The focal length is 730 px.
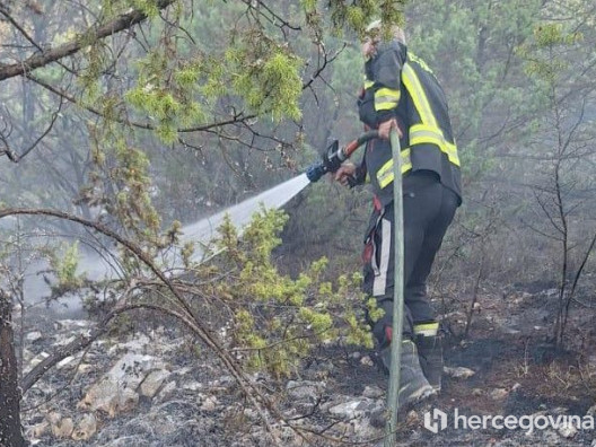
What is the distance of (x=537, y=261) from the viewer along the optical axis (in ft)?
22.8

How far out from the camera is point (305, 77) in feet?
26.8

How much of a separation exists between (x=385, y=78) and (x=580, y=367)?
1.95 meters

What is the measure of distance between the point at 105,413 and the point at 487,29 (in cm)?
576

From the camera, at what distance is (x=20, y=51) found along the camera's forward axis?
31.6ft

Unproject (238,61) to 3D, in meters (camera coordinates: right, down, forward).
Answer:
(-0.23, -0.63, 2.85)

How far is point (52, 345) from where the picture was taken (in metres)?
6.12

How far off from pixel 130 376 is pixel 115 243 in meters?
1.40

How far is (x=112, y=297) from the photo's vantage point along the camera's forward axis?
466cm

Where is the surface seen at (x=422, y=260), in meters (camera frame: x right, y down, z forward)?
(0.78, 0.23, 4.56)

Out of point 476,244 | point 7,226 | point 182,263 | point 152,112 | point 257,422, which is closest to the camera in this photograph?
point 152,112

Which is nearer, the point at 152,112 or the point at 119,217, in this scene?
the point at 152,112

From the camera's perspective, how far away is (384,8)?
2675 millimetres

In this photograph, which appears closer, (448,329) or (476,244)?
(448,329)

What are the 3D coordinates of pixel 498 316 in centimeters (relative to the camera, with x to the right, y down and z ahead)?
(150, 70, 550)

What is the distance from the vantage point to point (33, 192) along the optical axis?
9.40 m

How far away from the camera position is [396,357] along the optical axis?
3838 mm

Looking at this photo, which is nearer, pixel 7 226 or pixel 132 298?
pixel 132 298

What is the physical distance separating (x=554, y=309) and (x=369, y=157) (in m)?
2.05

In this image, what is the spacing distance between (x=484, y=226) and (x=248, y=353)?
411 centimetres

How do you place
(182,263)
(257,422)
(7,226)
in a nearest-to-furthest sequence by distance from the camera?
(257,422) → (182,263) → (7,226)

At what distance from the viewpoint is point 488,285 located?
21.3 ft

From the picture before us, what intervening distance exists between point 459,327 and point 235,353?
208cm
